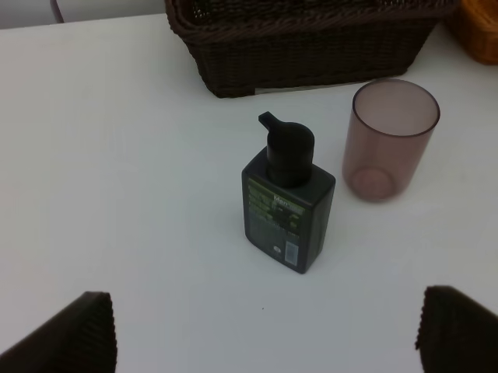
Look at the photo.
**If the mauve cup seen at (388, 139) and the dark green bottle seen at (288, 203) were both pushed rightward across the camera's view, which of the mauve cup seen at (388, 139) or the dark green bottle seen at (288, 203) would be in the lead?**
the mauve cup

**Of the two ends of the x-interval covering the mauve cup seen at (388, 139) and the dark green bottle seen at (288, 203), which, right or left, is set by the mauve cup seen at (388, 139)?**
right

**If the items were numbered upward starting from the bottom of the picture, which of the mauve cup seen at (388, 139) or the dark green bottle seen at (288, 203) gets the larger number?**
the mauve cup

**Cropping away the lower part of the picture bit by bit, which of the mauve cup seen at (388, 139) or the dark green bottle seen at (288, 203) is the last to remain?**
the mauve cup

